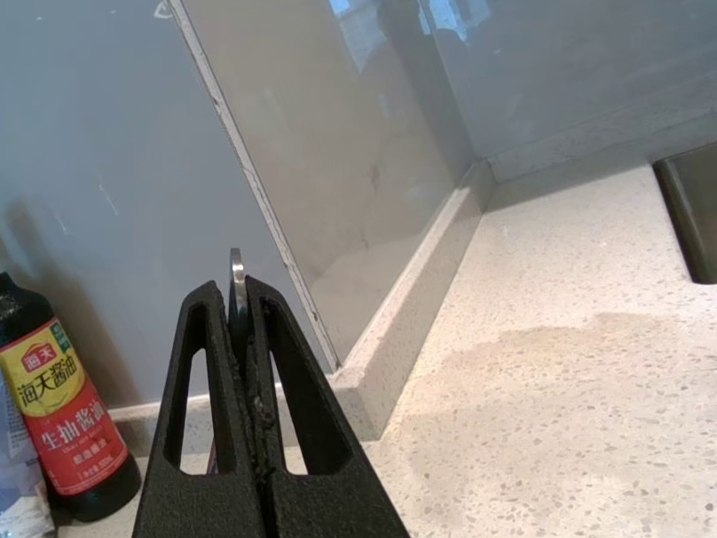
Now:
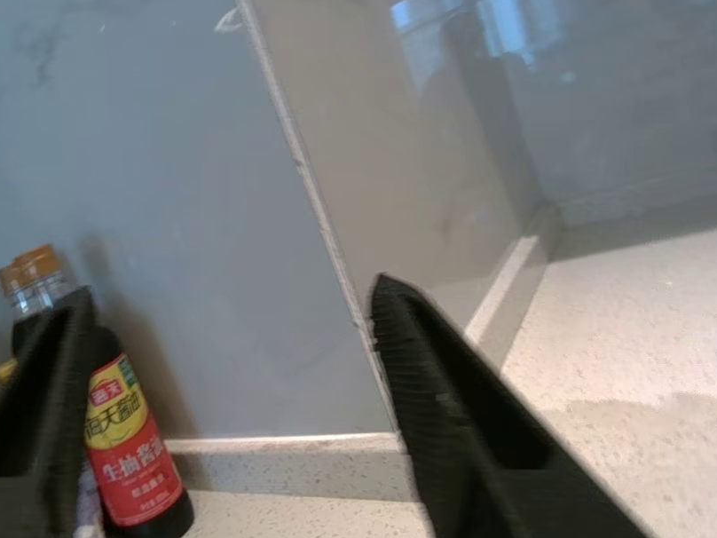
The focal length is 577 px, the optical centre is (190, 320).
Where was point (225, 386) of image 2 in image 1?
[163, 345]
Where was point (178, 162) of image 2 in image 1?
[95, 113]
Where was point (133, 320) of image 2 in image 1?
[66, 287]
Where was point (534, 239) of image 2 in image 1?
[466, 190]
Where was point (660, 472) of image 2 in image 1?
[584, 385]
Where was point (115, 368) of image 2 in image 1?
[47, 332]
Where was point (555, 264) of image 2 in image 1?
[488, 214]
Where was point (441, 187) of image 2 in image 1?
[369, 136]
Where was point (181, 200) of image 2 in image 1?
[102, 153]
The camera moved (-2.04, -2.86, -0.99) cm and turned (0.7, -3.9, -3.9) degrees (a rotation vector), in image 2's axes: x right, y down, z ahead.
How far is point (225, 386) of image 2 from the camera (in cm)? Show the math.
Match in image 1: (163, 345)
Lens distortion: small
Corrected for the turn = (163, 345) rotated by (-0.7, 3.9, 3.9) degrees = (200, 351)
Parallax in y = 351 - 386 = -35 px
Pixels from centre = 351 - 320 = 31 px
Depth = (focal length · move down - pixels from centre · move ahead) / parallax = (577 · (-2.86) - 31 · (-0.99)) / (-35) = (-1650.22 - (-30.69)) / (-35) = -1619.53 / (-35) = 46.3 cm
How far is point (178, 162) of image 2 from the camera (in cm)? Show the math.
Match in image 1: (95, 113)
Lens distortion: small
Corrected for the turn = (95, 113) rotated by (-0.7, 3.9, 3.9) degrees = (149, 118)
Parallax in y = 118 - 162 = -44 px
Pixels from centre = 118 - 320 = -202 px
Depth = (focal length · move down - pixels from centre · move ahead) / parallax = (577 · (-2.86) - (-202) · (-0.99)) / (-44) = (-1650.22 - 199.98) / (-44) = -1850.2 / (-44) = 42.1 cm
